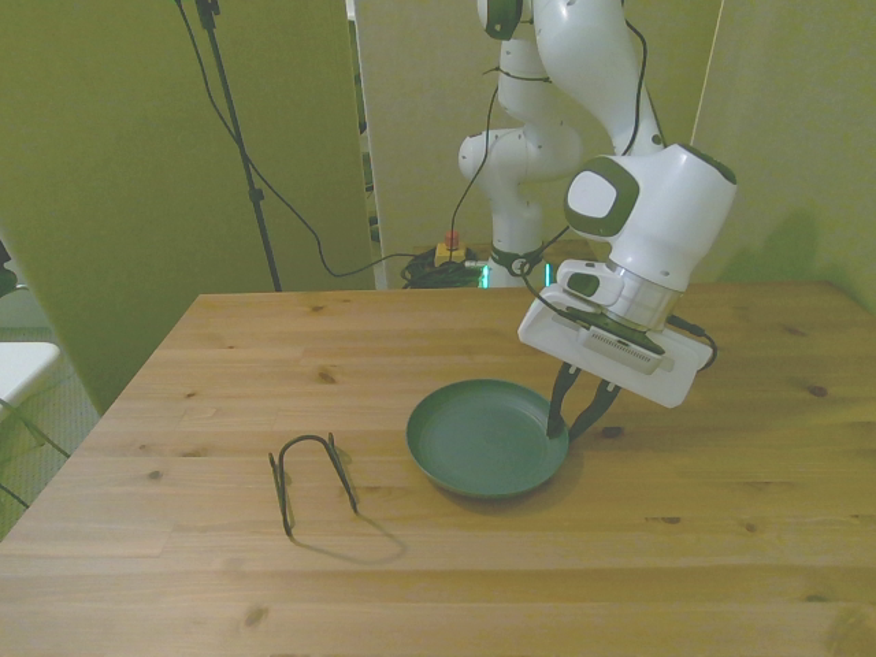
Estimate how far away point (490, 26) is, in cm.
78.0
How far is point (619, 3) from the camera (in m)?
0.638
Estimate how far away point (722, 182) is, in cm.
49.4
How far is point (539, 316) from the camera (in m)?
0.593
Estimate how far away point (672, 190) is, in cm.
50.6
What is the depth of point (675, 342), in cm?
56.5
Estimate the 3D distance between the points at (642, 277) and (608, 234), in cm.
6.0
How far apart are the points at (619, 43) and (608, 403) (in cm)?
42.7
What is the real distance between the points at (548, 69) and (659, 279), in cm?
32.7
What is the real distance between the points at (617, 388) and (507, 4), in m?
0.551
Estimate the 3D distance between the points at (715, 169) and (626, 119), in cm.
21.9
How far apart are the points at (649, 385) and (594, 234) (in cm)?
17.7
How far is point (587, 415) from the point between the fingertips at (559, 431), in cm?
4.6
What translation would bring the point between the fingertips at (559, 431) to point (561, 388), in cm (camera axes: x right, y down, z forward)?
-0.4, -5.7, -2.9
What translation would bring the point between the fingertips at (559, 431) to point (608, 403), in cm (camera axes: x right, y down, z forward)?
4.8, -4.1, -3.8
